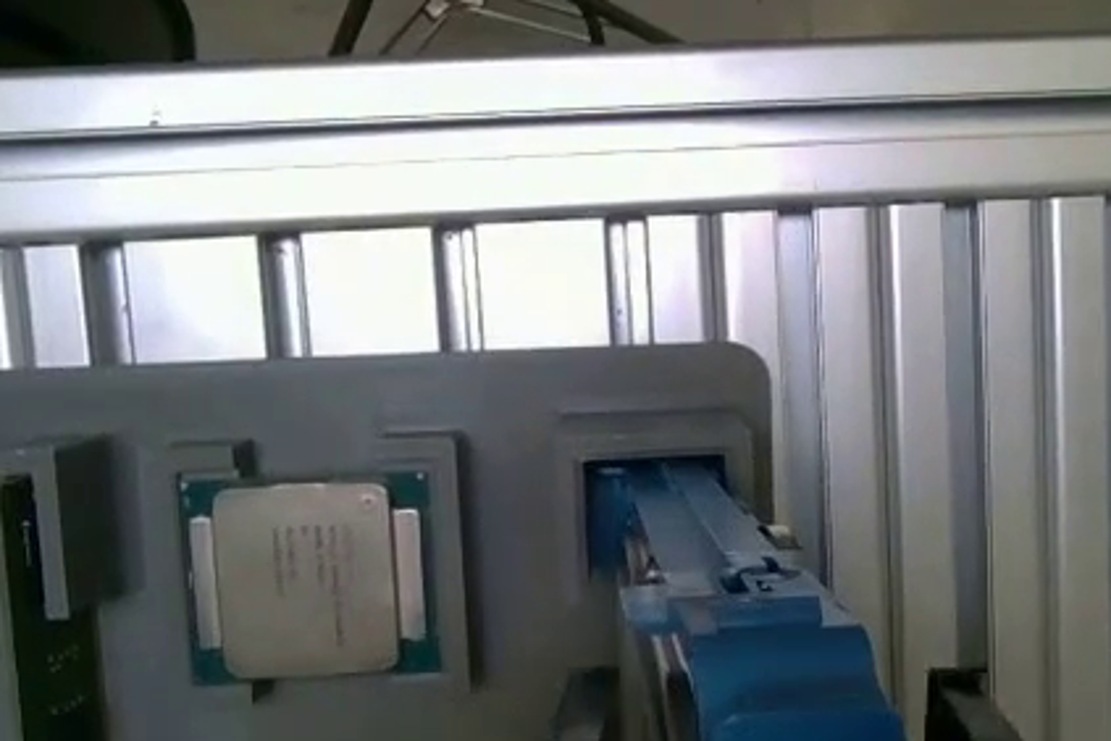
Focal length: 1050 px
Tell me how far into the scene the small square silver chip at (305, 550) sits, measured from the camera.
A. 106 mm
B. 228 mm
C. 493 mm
B

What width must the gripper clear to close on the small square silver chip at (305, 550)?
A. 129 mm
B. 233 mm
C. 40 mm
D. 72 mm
C

